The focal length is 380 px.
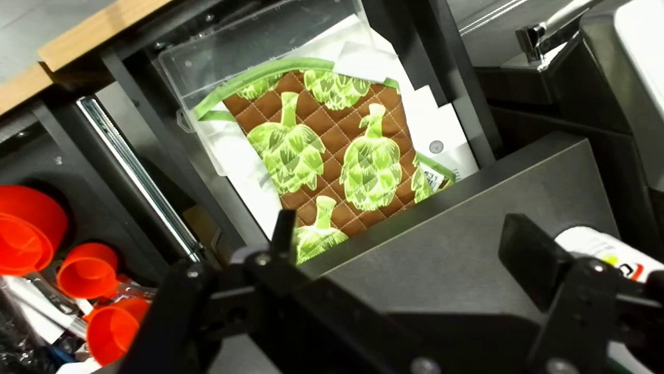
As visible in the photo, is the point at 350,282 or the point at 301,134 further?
the point at 301,134

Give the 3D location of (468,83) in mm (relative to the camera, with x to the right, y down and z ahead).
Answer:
(121, -92, 337)

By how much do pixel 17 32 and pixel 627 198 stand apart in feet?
4.393

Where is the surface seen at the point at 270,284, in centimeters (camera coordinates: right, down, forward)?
(-1.7, 2.6, 10.3)

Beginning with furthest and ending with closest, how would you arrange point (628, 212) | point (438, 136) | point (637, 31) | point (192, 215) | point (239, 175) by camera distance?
point (192, 215), point (438, 136), point (239, 175), point (628, 212), point (637, 31)

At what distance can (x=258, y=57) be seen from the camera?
14.74 inches

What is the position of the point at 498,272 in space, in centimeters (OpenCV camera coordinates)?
(13.8, 7.1, 31.6)

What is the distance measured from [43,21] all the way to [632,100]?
1.273m

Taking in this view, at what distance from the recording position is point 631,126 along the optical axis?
0.836ft

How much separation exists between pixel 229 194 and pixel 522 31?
31.3 cm

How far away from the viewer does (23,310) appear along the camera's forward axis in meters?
0.434

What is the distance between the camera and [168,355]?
79mm

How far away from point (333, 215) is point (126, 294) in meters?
0.253

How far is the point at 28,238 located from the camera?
38.5 cm

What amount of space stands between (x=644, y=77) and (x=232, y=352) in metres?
0.351

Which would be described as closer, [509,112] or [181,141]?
[181,141]

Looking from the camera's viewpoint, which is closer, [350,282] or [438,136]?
[350,282]

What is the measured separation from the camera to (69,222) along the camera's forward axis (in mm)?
422

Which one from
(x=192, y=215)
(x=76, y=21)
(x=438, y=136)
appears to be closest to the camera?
(x=438, y=136)

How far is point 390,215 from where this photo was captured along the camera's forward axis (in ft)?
1.191

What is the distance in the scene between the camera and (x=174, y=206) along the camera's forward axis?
429mm

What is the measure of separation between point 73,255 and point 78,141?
130 mm

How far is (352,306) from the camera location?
0.088 m
